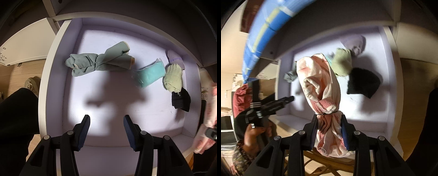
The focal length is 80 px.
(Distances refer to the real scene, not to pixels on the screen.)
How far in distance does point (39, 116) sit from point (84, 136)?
10.4 centimetres

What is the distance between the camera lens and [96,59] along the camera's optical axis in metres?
0.182

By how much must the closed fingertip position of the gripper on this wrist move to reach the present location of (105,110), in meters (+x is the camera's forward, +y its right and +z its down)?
(0.072, -0.003, 0.006)

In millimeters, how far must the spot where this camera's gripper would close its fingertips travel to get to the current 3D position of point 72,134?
70

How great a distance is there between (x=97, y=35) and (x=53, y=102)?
21.3cm

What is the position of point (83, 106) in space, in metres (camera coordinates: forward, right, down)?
(0.196, -0.058, 0.032)

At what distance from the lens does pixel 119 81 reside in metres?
0.208

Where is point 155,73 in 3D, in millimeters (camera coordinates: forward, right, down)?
(188, 126, -51)

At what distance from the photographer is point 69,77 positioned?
19.5 centimetres

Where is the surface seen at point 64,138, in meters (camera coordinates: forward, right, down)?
(0.062, -0.039, 0.042)

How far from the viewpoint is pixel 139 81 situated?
0.202 metres

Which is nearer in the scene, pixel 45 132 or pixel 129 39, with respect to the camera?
pixel 45 132

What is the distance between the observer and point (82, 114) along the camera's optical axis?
19.5 cm

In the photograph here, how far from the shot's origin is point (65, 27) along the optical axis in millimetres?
123

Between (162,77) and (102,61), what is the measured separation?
192mm

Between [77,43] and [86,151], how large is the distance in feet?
0.963

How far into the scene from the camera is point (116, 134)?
0.203 meters

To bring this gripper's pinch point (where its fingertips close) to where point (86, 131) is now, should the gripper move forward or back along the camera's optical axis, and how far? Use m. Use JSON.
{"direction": "back", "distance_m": 0.039}

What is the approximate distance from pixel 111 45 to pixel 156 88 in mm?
183

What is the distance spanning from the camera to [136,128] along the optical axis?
0.274 ft

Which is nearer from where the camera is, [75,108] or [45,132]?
[45,132]

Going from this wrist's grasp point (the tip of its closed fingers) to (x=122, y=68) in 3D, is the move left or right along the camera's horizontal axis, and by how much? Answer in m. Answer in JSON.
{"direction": "right", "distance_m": 0.038}

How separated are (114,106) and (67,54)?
0.568 feet

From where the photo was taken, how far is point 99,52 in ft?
0.665

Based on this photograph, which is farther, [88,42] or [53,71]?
[88,42]
